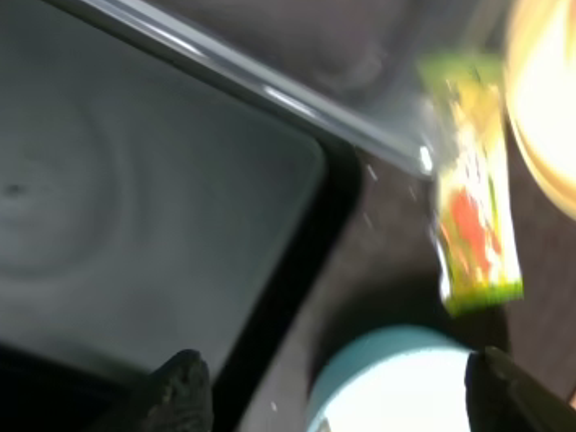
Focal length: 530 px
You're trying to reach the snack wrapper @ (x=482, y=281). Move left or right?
right
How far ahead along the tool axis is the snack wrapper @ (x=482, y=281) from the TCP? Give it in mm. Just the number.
165
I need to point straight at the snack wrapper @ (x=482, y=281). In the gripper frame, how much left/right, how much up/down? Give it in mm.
82 to the right, 98 down
